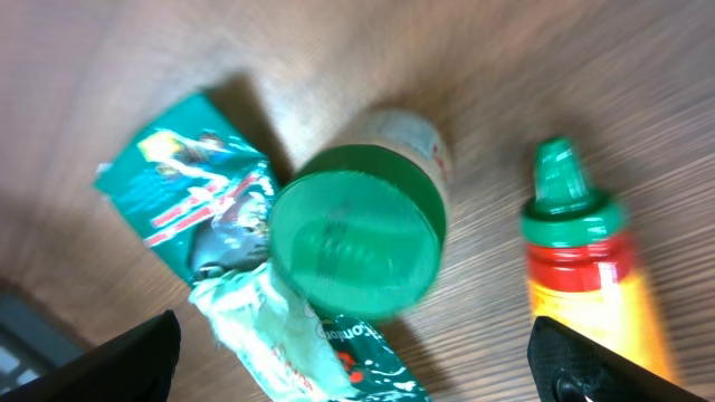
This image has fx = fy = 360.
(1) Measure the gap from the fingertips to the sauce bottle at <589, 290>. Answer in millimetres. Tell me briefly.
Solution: About 116 millimeters straight-line.
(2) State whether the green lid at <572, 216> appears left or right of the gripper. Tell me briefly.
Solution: Right, as far as I can tell.
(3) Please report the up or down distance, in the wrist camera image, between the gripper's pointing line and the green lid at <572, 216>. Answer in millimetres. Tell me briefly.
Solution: That's 2 millimeters up, gripper frame.
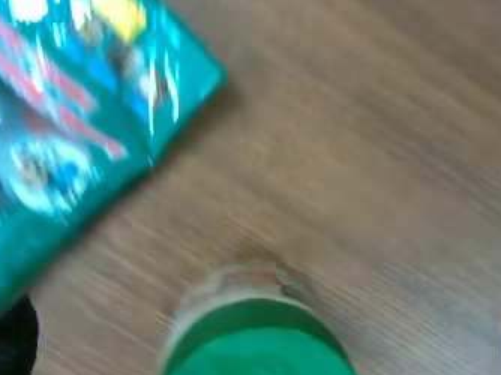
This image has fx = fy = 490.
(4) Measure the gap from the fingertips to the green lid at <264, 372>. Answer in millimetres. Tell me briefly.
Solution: About 57 millimeters straight-line.
